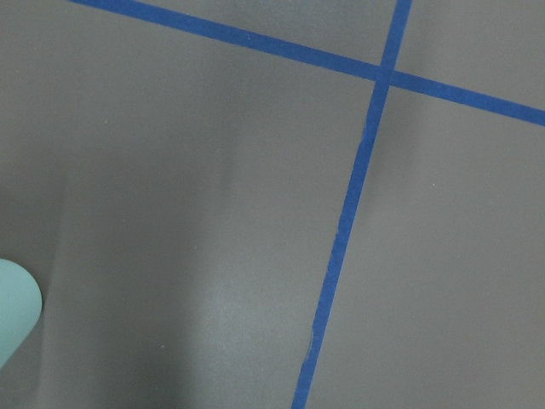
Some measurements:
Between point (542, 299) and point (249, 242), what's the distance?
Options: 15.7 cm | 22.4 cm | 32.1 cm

22.4 cm

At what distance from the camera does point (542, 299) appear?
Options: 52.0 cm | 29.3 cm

29.3 cm

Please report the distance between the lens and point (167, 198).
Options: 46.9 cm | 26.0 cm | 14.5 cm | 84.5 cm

26.0 cm

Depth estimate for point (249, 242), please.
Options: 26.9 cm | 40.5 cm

26.9 cm

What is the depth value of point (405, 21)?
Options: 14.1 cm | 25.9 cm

25.9 cm

